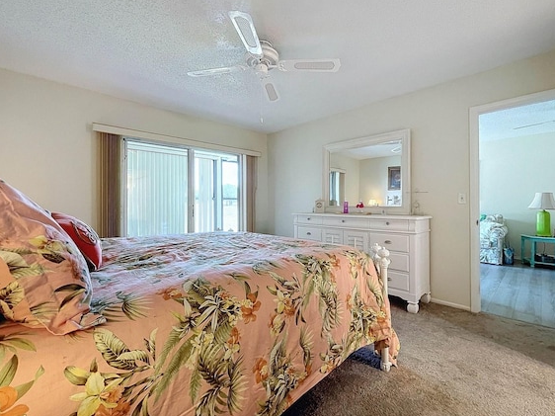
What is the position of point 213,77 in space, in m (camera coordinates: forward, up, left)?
(2.72, 1.35, 0.65)

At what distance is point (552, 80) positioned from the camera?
2.12 meters

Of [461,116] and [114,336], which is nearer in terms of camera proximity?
[114,336]

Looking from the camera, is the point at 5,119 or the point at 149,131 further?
the point at 149,131

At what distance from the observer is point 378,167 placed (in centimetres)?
338

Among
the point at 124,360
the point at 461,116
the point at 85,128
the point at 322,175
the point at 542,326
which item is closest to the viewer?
the point at 124,360

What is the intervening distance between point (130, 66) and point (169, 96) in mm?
697

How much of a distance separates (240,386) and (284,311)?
1.04 ft

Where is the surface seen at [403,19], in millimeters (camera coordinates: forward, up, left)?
(1758, 1321, -885)

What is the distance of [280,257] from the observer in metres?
1.42

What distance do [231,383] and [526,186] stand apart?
6224 mm

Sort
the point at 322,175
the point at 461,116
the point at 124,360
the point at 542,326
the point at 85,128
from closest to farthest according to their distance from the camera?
the point at 124,360 → the point at 542,326 → the point at 461,116 → the point at 85,128 → the point at 322,175

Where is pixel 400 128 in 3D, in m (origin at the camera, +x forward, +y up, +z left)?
(3.11, 0.97, -1.51)

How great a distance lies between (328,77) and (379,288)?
2.13 meters

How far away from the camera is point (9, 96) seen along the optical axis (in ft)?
8.72

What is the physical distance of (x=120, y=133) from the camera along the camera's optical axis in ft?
10.7

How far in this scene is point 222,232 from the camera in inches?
107

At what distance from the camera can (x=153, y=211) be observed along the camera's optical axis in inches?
147

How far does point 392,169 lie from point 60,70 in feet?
12.1

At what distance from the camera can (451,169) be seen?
8.91 ft

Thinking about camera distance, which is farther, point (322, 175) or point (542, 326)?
point (322, 175)

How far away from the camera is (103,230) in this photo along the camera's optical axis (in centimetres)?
320

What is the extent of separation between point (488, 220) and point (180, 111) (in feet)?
18.9
